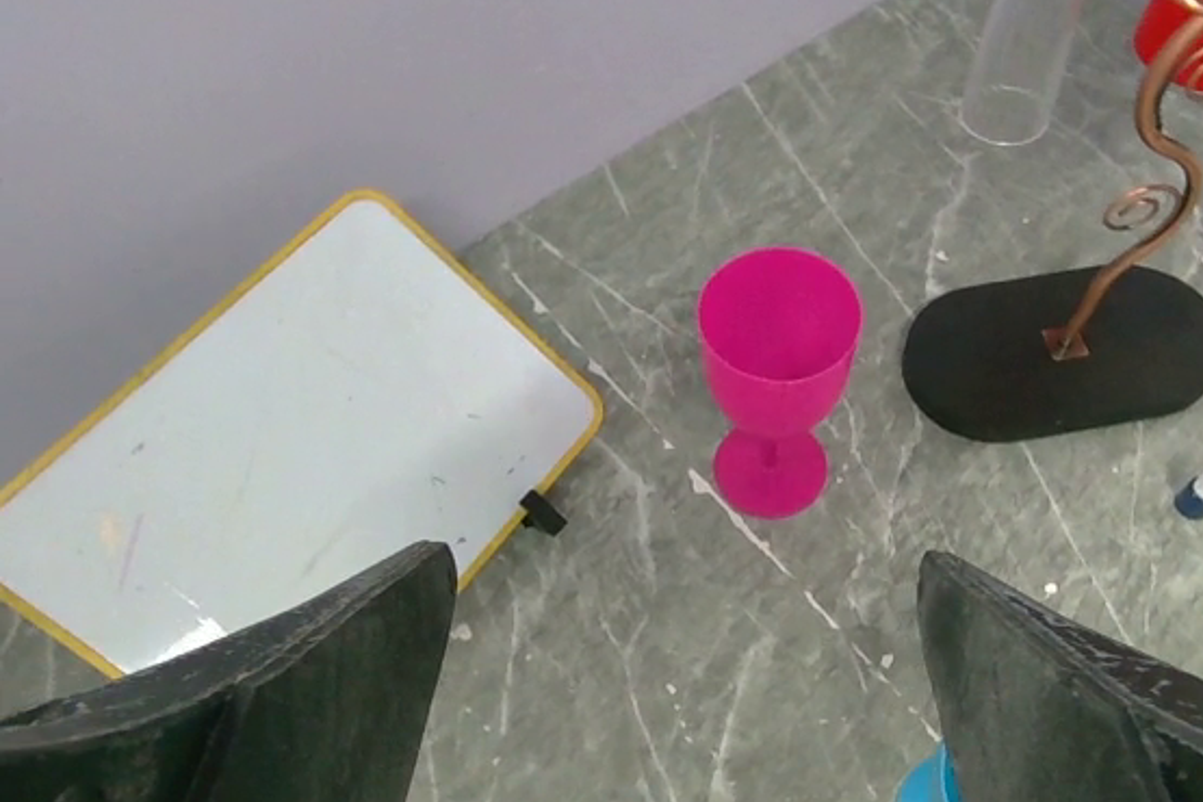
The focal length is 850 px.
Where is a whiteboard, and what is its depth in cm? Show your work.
Position in the image: (358, 410)
Edge pixels: (89, 659), (502, 305)
Apparent size = sqrt((502 - 89)^2 + (659 - 305)^2) = 544 px
Physical size ≈ 29.9 cm
Depth = focal length * physical size / apparent size = 850 * 29.9 / 544 = 46.7 cm
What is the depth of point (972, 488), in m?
0.550
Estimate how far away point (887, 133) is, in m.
0.706
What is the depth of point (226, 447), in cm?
47.1
